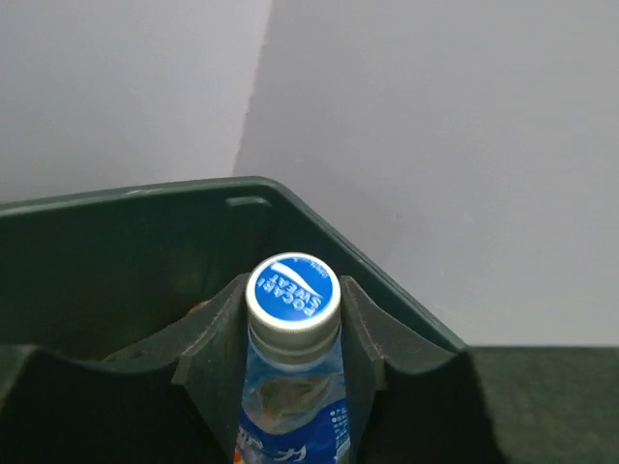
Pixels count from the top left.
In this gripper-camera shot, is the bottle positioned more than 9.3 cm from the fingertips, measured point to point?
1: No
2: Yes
1
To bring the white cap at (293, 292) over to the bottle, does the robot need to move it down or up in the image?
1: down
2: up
1
